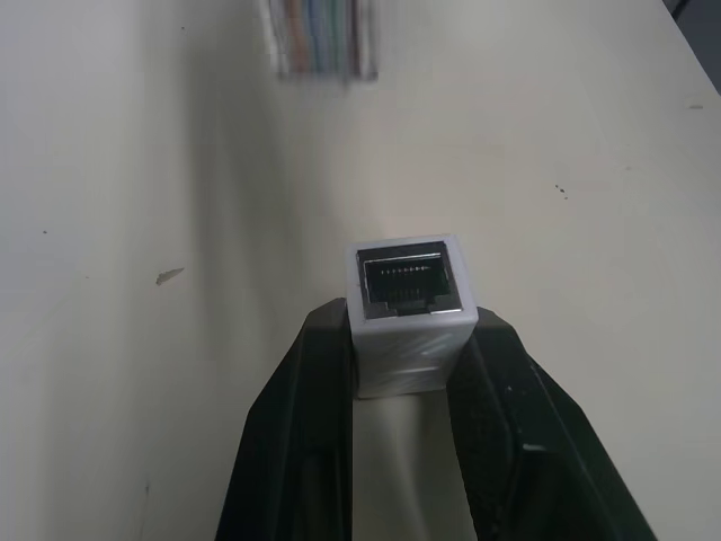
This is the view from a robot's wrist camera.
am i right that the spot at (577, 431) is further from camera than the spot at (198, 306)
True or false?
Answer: false
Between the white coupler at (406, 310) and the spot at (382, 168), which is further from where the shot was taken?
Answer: the spot at (382, 168)
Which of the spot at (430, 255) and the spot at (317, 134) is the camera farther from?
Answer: the spot at (317, 134)
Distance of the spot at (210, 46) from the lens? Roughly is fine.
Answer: about 14cm
